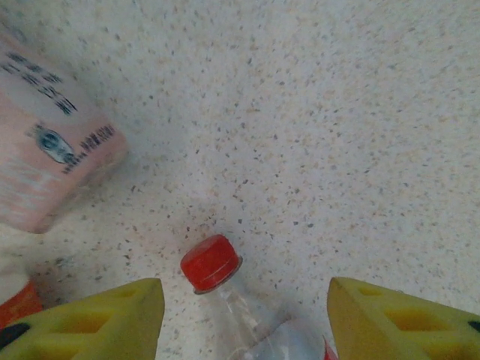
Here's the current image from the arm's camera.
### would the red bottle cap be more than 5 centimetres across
No.

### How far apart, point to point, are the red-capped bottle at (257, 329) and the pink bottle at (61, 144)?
16.4 centimetres.

